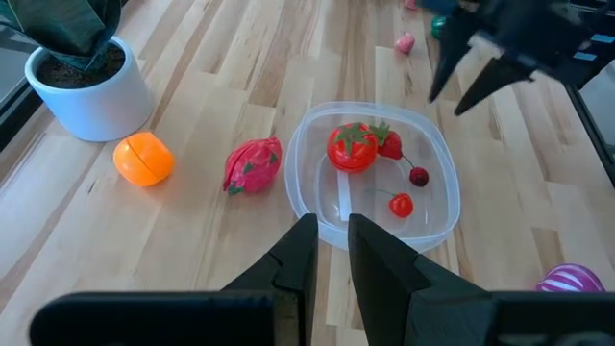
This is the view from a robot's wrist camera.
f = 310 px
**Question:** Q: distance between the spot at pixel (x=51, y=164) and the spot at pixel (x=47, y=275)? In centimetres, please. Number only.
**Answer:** 12.0

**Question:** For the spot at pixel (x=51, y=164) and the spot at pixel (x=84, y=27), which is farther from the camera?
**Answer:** spot at pixel (x=51, y=164)

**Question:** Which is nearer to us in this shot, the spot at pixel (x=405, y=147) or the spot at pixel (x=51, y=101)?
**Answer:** spot at pixel (x=51, y=101)

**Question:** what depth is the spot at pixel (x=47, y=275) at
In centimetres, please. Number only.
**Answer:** 27.0

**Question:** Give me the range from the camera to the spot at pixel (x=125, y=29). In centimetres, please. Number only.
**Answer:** 45.4

